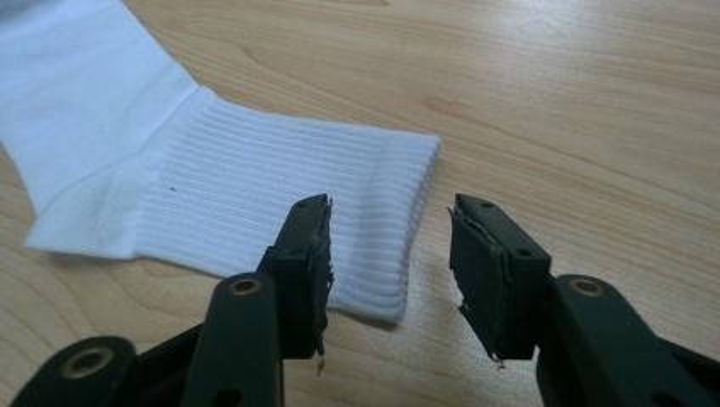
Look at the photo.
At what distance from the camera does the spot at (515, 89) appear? Approximately 15.9 cm.
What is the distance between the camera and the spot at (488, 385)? Approximately 11.5 cm.
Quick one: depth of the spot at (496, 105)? Approximately 15.6 cm.
